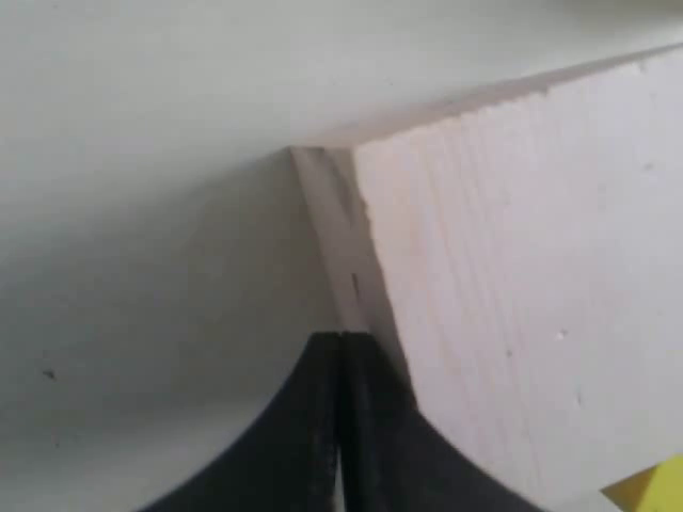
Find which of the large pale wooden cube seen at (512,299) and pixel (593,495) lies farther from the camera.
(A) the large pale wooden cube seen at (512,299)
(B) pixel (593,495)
B
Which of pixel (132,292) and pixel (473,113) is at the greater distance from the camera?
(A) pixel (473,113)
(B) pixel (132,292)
B
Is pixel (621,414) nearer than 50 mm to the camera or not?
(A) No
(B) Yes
A
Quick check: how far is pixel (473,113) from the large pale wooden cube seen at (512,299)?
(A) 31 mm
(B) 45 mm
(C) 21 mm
A
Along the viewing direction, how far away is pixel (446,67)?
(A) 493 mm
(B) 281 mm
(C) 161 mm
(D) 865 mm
C
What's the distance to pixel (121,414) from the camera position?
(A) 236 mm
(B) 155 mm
B
